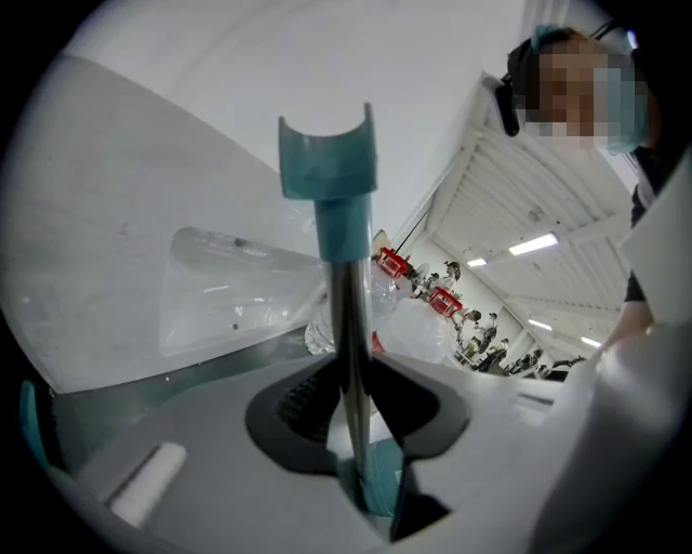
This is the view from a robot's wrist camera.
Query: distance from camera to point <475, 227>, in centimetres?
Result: 330.6 cm.
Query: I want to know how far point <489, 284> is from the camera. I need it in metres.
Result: 4.941 m.
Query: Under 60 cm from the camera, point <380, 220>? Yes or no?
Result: No.
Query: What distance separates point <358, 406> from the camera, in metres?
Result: 0.100 m.
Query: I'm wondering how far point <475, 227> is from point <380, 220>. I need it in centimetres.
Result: 362.1 cm.
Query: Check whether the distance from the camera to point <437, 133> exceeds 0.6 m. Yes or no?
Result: Yes.
